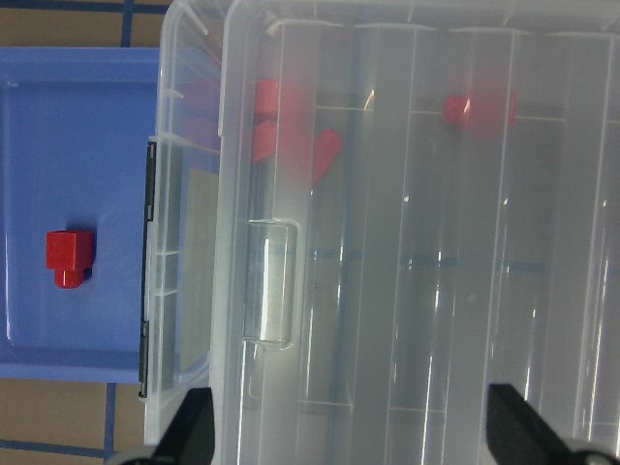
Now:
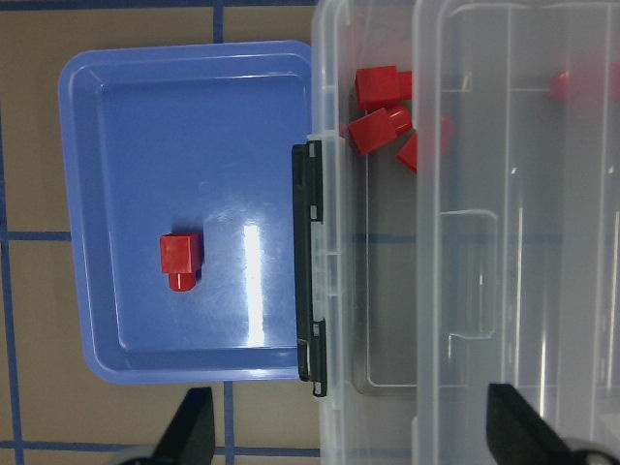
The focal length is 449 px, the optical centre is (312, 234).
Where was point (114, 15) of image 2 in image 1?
[28, 15]
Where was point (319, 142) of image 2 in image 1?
[155, 144]
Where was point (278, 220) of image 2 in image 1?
hidden
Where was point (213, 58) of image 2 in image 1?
[113, 61]
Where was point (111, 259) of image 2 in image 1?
[6, 251]
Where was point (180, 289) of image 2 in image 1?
[65, 286]
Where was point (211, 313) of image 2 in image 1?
[99, 313]
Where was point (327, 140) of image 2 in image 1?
[162, 142]
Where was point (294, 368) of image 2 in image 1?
hidden
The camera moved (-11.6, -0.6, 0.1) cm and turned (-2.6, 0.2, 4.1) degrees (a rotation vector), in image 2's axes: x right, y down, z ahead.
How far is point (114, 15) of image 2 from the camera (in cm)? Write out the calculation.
Same point in image 1: (28, 15)
Lens distortion: small
Without the rotation = (28, 15) rotated by (2.6, -0.2, -4.1) degrees = (3, 10)
Disparity in x = 3 - 114 = -111 px
Pixels from centre = 3 - 312 = -309 px
Depth = (focal length * move right - pixels from centre * move ahead) / disparity = (449 * (-11.6) - (-309) * 0.1) / (-111) = (-5208.4 - (-30.9)) / (-111) = -5177.5 / (-111) = 46.6 cm
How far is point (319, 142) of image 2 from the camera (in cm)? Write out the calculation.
Same point in image 1: (155, 144)
Lens distortion: small
Without the rotation = (155, 144) rotated by (2.6, -0.2, -4.1) degrees = (145, 134)
Disparity in x = 145 - 319 = -174 px
Pixels from centre = 145 - 312 = -167 px
Depth = (focal length * move right - pixels from centre * move ahead) / disparity = (449 * (-11.6) - (-167) * 0.1) / (-174) = (-5208.4 - (-16.7)) / (-174) = -5191.7 / (-174) = 29.8 cm
